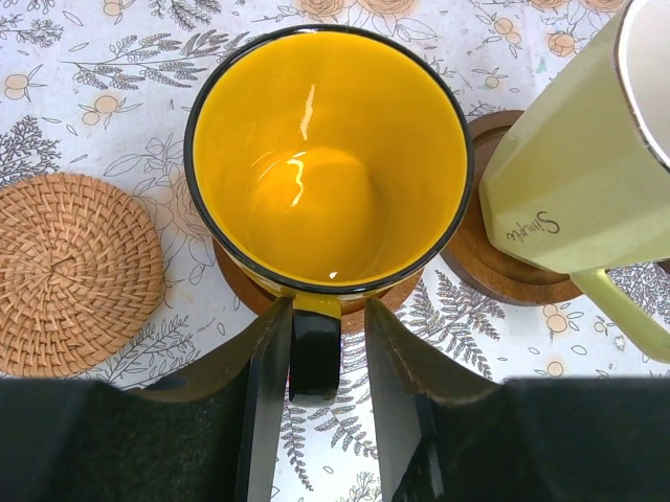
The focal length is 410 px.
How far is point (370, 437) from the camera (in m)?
0.195
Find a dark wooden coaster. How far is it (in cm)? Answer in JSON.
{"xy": [498, 276], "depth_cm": 20.6}
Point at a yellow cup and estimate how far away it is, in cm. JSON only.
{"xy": [329, 151], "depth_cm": 18.1}
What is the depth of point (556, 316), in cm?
21.7
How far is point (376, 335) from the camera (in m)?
0.116
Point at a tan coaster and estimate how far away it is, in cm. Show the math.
Pixel: (82, 260)
Opposite edges: (81, 176), (81, 370)
Size in the image = 370 − 176 = 194 px
Physical size ≈ 9.4 cm
Depth = focal length × physical size ÷ size in the image = 410 × 9.4 ÷ 194 = 19.9 cm
